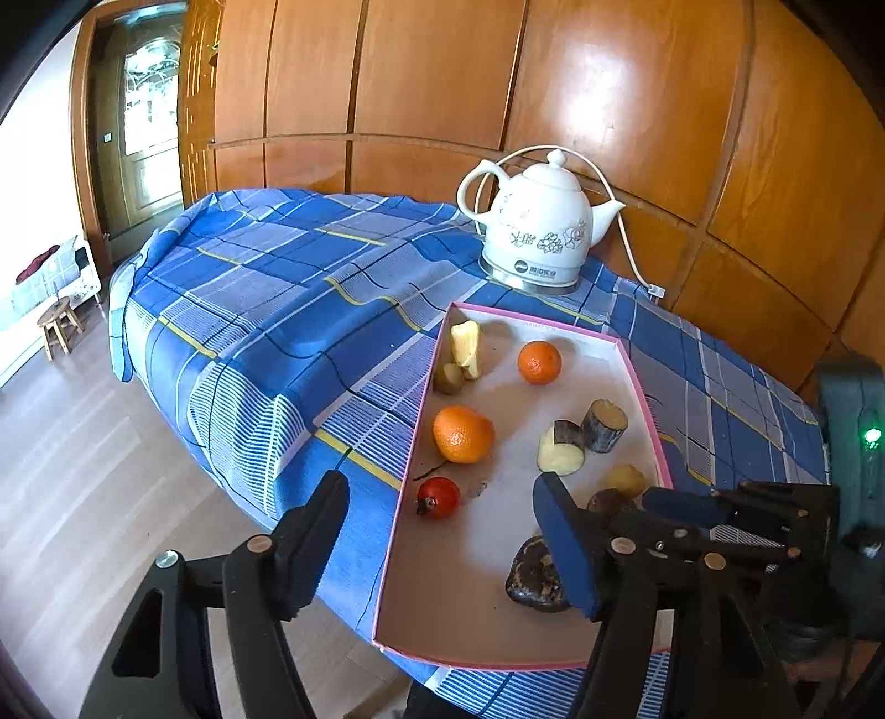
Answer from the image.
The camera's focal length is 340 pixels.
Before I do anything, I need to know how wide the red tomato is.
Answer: ~2.6 centimetres
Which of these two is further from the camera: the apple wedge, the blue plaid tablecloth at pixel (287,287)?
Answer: the blue plaid tablecloth
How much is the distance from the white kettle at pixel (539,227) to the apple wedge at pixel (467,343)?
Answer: ~21.4 centimetres
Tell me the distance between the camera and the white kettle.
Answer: ~37.8 centimetres
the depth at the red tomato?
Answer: ~18.7 centimetres
